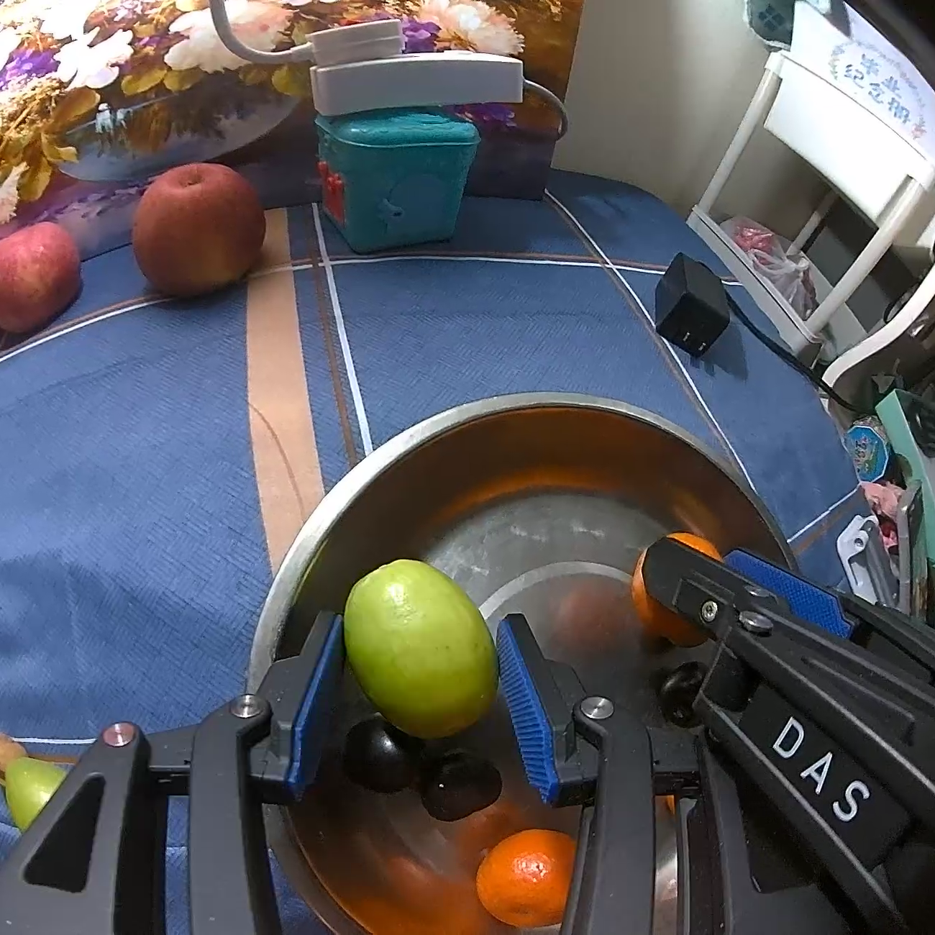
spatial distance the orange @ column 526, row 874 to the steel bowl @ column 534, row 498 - 138 mm
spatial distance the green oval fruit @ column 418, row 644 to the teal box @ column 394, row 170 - 221 mm
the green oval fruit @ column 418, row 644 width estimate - 36 mm
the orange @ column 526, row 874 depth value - 94 mm
